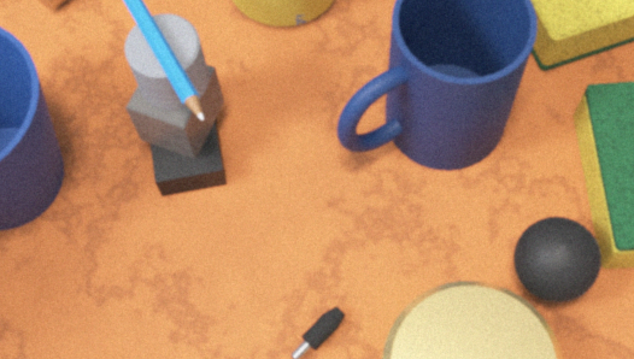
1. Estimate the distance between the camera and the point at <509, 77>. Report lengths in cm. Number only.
42.3
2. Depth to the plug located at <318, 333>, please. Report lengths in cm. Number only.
46.0
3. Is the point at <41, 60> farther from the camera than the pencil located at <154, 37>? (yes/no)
yes
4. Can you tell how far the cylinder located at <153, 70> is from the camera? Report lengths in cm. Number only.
42.8
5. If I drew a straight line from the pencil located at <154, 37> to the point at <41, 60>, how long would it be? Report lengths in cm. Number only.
14.3
